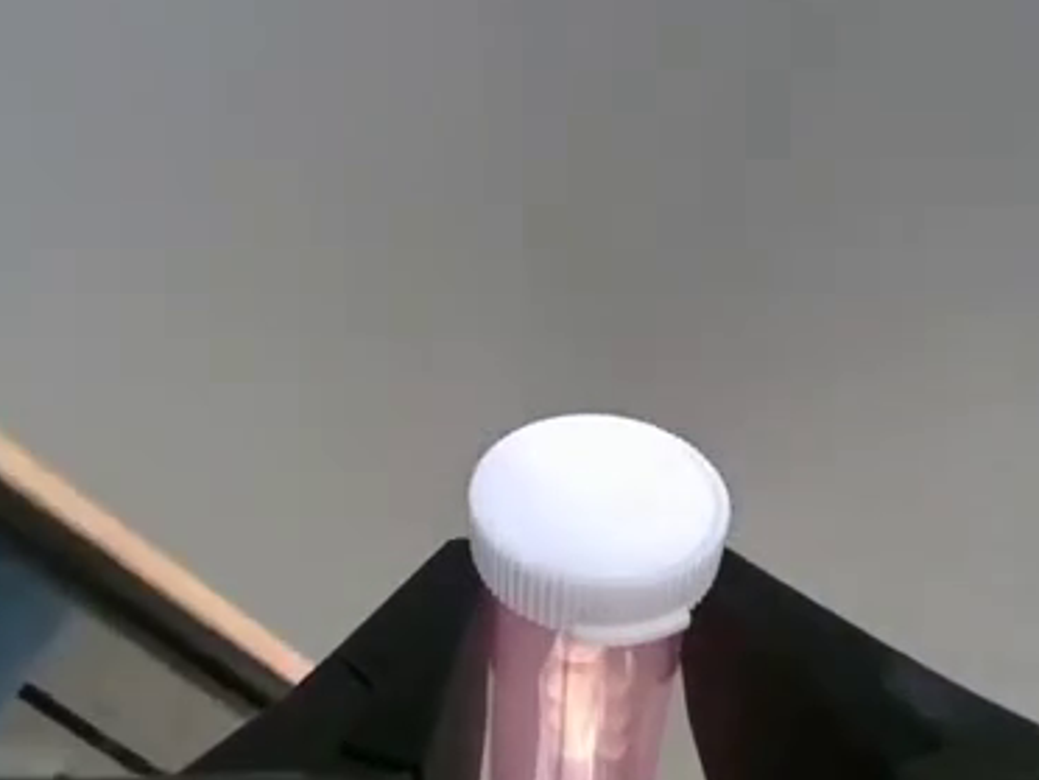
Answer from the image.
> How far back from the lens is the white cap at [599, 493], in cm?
9
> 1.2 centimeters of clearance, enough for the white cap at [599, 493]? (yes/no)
no
